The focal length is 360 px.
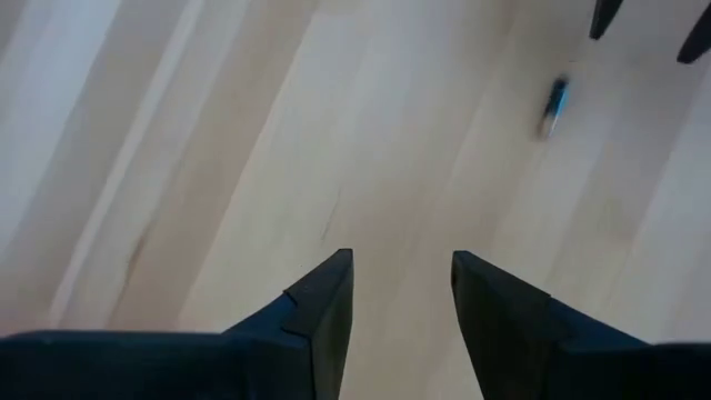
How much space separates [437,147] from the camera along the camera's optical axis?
10.34 inches

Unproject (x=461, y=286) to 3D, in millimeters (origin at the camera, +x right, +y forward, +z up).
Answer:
(27, 96, -22)

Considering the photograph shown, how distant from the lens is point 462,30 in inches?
10.47

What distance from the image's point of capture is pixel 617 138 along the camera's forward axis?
259mm

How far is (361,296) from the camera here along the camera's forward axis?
26.0 centimetres

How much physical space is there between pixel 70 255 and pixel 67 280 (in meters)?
0.019

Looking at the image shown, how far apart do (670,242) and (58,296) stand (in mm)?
450

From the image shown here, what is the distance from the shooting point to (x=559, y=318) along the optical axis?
63 mm

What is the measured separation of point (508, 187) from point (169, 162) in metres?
0.251

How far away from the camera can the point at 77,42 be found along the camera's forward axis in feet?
0.897

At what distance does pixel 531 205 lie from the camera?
0.259 meters

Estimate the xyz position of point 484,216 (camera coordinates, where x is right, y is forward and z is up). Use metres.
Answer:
(0.091, 0.260, -0.009)

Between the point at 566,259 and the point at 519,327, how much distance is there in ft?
0.747

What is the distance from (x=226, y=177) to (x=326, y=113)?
0.088 metres

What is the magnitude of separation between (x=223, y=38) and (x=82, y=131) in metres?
0.129

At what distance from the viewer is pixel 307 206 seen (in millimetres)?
264

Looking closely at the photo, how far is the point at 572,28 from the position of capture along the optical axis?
0.865 feet

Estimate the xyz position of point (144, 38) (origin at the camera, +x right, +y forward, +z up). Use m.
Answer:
(-0.163, 0.272, 0.126)
